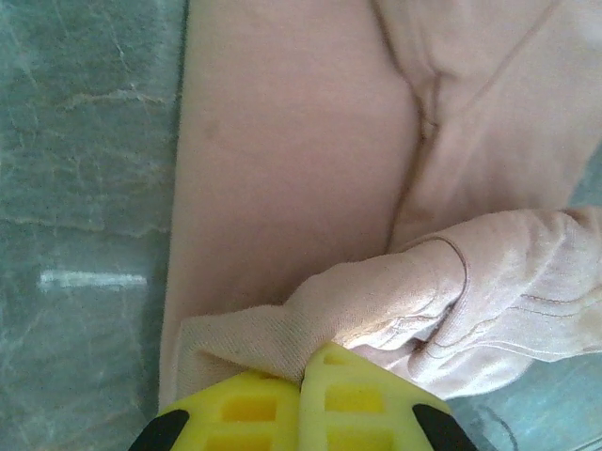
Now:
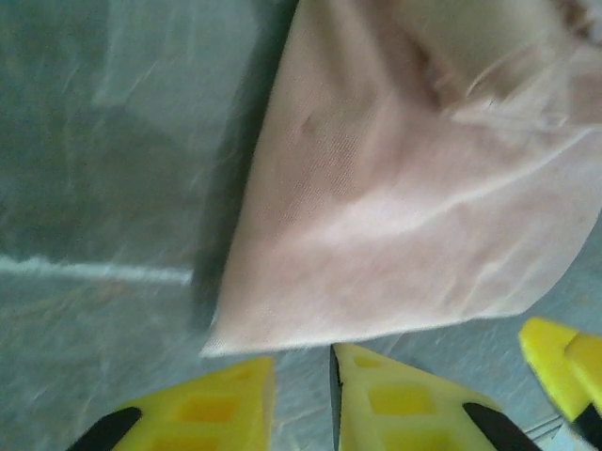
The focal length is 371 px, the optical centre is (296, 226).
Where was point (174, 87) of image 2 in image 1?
[63, 320]
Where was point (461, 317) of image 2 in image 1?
hidden
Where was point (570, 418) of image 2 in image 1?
out of view
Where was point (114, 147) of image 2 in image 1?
[23, 371]
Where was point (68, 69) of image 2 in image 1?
out of view
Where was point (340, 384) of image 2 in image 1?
on the gripper
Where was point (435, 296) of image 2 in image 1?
hidden
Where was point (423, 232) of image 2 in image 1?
hidden
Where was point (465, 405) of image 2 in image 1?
on the gripper
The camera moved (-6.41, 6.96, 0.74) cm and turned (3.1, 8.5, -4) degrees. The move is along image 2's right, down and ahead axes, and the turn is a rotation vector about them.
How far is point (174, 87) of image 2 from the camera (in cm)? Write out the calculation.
Match in image 1: (63, 320)
Lens distortion: small
Corrected for the turn = (63, 320) rotated by (-3.1, -8.5, 4) degrees = (-35, 333)
Disparity in y = 333 - 87 = 246 px
Pixels from centre = 333 - 226 = 107 px
Depth = (focal length * move down - pixels from centre * move ahead) / disparity = (371 * 6.96 - 107 * 0.74) / 246 = (2582.16 - 79.18) / 246 = 2502.98 / 246 = 10.2 cm
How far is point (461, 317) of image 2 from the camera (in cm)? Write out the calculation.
Match in image 1: hidden, so can't triangulate
Estimated depth ~ 20.0 cm
